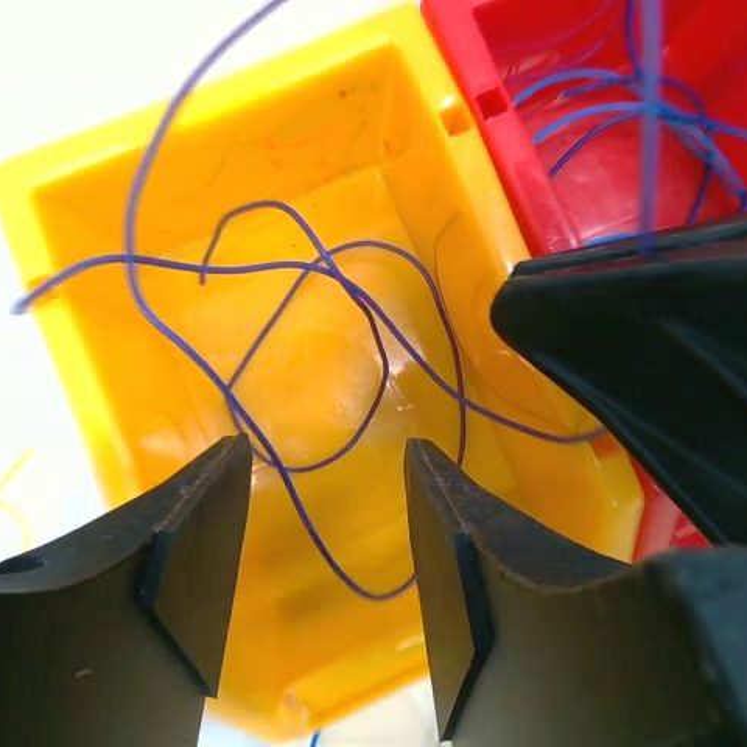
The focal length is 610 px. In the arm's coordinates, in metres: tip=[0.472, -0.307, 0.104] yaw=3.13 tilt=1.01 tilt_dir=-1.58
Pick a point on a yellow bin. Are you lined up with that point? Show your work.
Yellow bin: at (350, 128)
Spot straight below the gripper: (335, 450)
Gap right in the image ≈ 0.007 m
Gap up in the image ≈ 0.100 m
Image right, in the arm's axes = (cos(yaw), sin(yaw)) = (cos(3.13), sin(3.13)) = (-1.000, 0.012)
Image up, in the arm's axes = (-sin(yaw), cos(yaw)) = (-0.012, -1.000)
Move = gap right * image right + gap up * image up = 0.007 * (-1.000, 0.012) + 0.100 * (-0.012, -1.000) = (-0.008, -0.100) m
Goal = tip + move = (0.472, -0.307) + (-0.008, -0.100) = (0.464, -0.407) m
Length of the move = sqrt((-0.008)^2 + (-0.100)^2) = 0.100 m
Lined up (within 0.02 m)? 0.100 >= 0.02, so no
